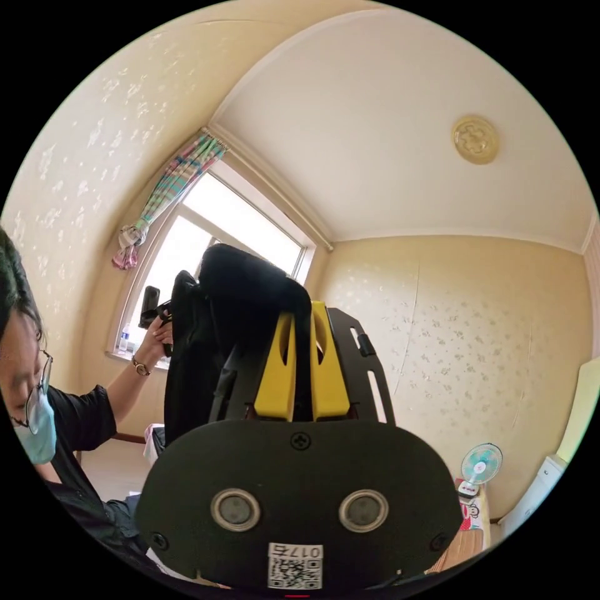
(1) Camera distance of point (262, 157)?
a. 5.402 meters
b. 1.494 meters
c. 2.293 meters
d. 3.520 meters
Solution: b.
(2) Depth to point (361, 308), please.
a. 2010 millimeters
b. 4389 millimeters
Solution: a.
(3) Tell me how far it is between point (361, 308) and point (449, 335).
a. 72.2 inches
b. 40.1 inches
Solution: b.
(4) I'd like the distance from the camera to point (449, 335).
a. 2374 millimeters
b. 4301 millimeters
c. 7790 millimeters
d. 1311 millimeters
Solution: d.
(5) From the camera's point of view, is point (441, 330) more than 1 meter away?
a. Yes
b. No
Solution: a.
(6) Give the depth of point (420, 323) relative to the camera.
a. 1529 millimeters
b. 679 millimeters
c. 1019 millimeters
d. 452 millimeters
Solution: a.
